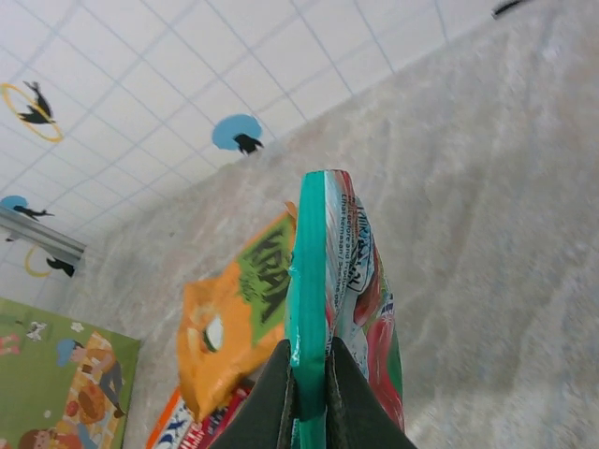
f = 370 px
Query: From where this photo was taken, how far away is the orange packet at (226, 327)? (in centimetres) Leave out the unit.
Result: 31.6
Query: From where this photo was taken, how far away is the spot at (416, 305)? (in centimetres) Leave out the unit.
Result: 27.6
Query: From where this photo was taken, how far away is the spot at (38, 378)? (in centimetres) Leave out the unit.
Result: 36.7
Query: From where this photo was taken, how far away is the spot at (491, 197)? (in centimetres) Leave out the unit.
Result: 28.2
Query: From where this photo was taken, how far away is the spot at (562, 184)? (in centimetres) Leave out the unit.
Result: 25.3
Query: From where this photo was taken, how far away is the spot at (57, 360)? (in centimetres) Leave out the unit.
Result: 39.0
